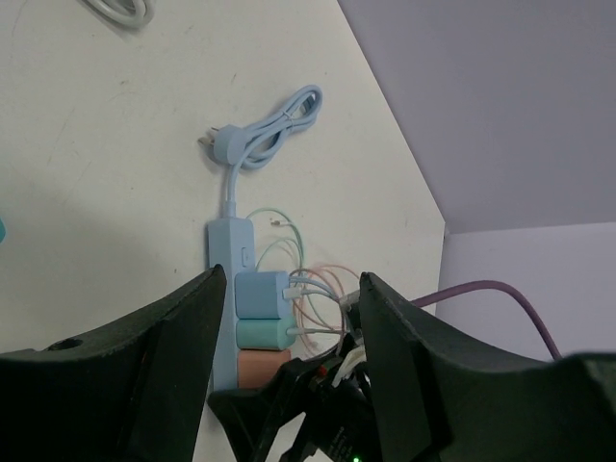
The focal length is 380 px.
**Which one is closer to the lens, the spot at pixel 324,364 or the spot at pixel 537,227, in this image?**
spot at pixel 324,364

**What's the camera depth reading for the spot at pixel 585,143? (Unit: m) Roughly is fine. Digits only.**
0.72

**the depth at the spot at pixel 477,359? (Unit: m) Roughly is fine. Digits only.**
0.07

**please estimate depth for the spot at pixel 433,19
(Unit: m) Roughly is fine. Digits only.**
0.62

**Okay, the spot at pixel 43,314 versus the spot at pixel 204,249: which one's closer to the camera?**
spot at pixel 43,314

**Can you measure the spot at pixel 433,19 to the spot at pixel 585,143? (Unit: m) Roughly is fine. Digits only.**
0.39

